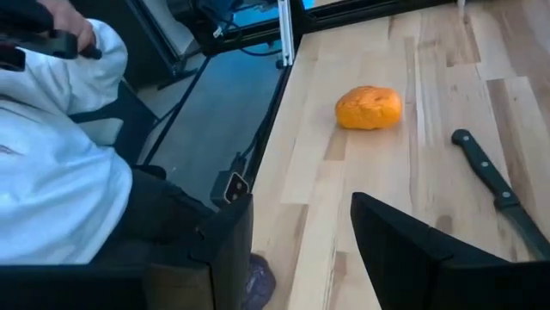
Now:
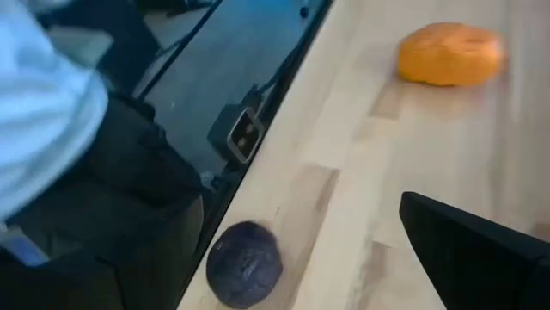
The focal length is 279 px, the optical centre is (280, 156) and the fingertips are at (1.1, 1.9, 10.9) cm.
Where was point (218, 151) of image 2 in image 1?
[218, 207]
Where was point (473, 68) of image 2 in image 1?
[384, 116]
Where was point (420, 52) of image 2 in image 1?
[349, 110]
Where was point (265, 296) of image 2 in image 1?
[267, 302]
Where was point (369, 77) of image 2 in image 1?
[321, 130]
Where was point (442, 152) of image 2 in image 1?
[376, 179]
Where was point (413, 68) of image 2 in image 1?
[348, 121]
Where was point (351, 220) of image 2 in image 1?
[319, 239]
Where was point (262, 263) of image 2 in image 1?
[259, 278]
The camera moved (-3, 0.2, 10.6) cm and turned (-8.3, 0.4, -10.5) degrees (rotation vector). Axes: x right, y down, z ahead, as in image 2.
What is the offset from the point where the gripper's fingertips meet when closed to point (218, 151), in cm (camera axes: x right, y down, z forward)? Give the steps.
Match in image 1: (218, 207)
Lens distortion: small
With the camera's turn undone = (218, 207) rotated by (8.3, -0.4, 10.5) degrees = (212, 154)
Parallax in x = 212 - 218 = -6 px, too small to triangulate
Estimated depth ~ 27.6 cm
Right of the camera = (x - centre x) * depth / focal length = (218 - 280) * 27.6 / 279 = -6.1 cm
Down from the camera = (y - centre y) * depth / focal length = (151 - 156) * 27.6 / 279 = -0.5 cm
Offset = (right, down, depth) - fingertips = (-6.1, -0.5, 27.6) - (1.1, 1.9, 10.9) = (-7.2, -2.4, 16.7) cm
Between the fingers? no
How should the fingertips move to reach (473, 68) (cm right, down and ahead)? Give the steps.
Match in image 1: (384, 116)
Lens distortion: small
With the camera's turn undone = (384, 116) rotated by (8.3, -0.4, 10.5) degrees = (394, 94)
Parallax in x = 394 - 473 = -79 px
Pixels from centre = 394 - 280 = 114 px
Depth = (focal length * move right - pixels from centre * move ahead) / parallax = (279 * (-3) - 114 * 10.6) / (-79) = (-837 - 1208.4) / (-79) = -2045.4 / (-79) = 25.9 cm
Right of the camera ~ 18.2 cm
Down from the camera ~ -8.2 cm
Offset = (right, down, depth) - fingertips = (18.2, -8.2, 25.9) - (1.1, 1.9, 10.9) = (17.1, -10.1, 15.0) cm
Between the fingers? no
